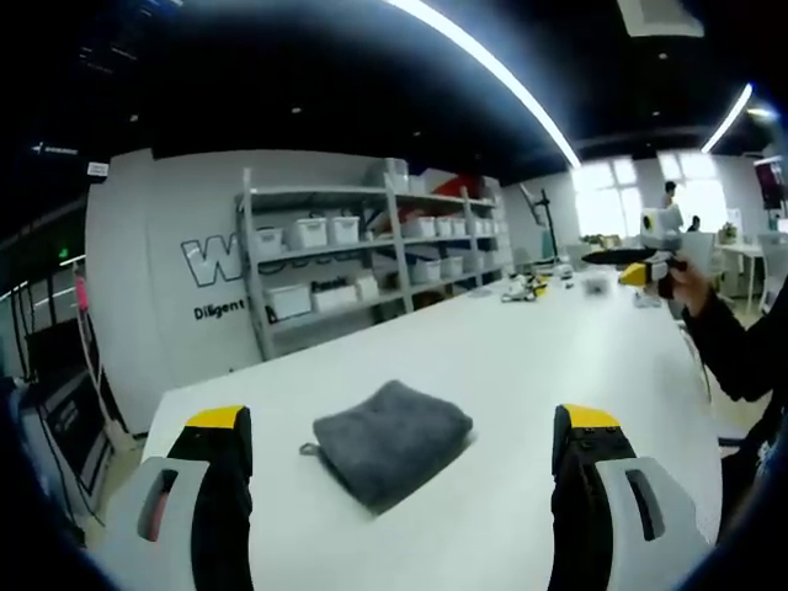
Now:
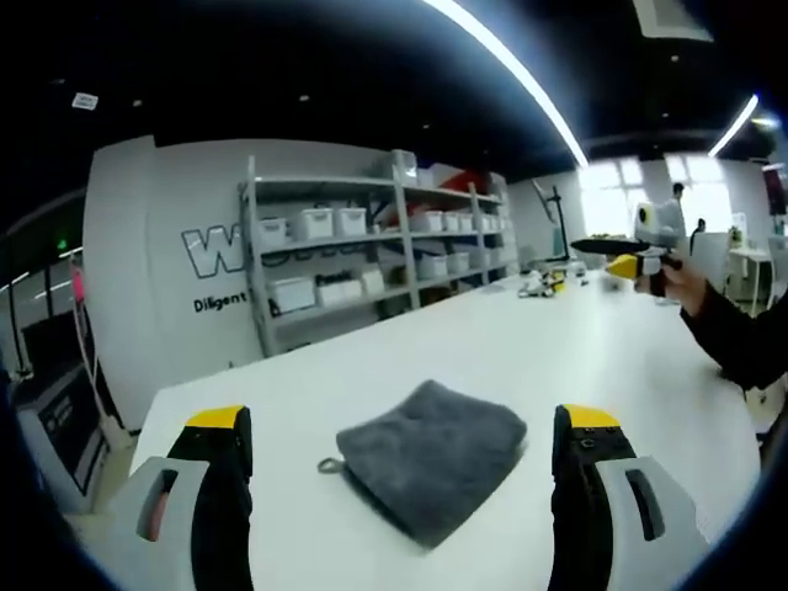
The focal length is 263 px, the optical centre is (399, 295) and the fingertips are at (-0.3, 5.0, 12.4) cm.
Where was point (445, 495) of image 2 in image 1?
[394, 472]
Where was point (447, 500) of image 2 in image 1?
[395, 476]
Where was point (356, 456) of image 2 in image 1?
[327, 440]
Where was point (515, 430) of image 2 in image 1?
[459, 424]
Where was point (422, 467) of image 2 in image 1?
[378, 449]
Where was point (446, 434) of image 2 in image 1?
[399, 424]
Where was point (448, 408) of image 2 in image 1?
[404, 403]
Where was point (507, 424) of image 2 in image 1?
[451, 418]
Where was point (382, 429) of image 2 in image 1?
[349, 419]
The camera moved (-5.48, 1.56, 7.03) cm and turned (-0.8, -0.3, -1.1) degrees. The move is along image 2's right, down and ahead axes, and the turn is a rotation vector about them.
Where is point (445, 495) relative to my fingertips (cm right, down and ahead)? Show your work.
Match in image 1: (394, 472)
Lens distortion: too large to triangulate
Estimated depth ≈ 18.6 cm
Right of the camera ≈ 4.2 cm
Down from the camera ≈ 18.2 cm
Offset = (right, down, depth) - fingertips = (4.2, 18.2, 18.6) - (-0.3, 5.0, 12.4) = (4.5, 13.2, 6.2) cm
Between the fingers? no
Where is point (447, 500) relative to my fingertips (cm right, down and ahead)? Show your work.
Match in image 1: (395, 476)
Lens distortion: too large to triangulate
Estimated depth ≈ 18.1 cm
Right of the camera ≈ 4.4 cm
Down from the camera ≈ 18.6 cm
Offset = (right, down, depth) - fingertips = (4.4, 18.6, 18.1) - (-0.3, 5.0, 12.4) = (4.7, 13.6, 5.7) cm
Between the fingers? no
